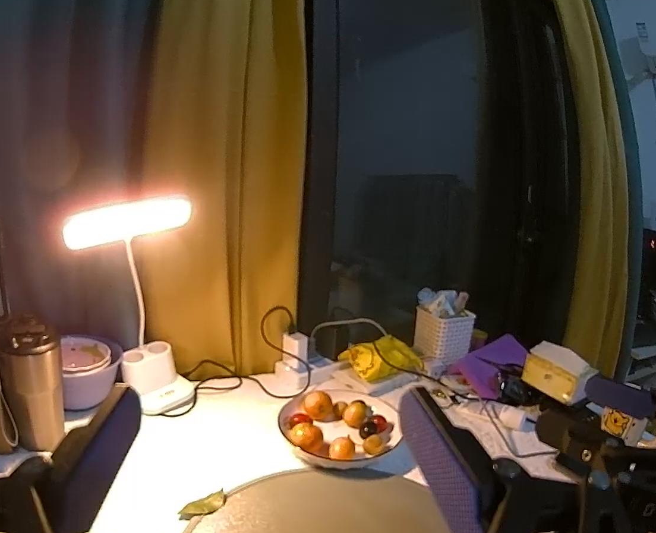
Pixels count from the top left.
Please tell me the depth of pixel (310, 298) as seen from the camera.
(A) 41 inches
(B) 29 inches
(B) 29 inches
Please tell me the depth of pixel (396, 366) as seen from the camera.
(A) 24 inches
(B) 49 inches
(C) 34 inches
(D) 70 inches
(A) 24 inches
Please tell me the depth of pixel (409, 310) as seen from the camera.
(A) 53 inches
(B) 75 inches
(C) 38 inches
(C) 38 inches
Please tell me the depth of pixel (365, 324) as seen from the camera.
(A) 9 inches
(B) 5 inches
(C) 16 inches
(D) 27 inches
(D) 27 inches
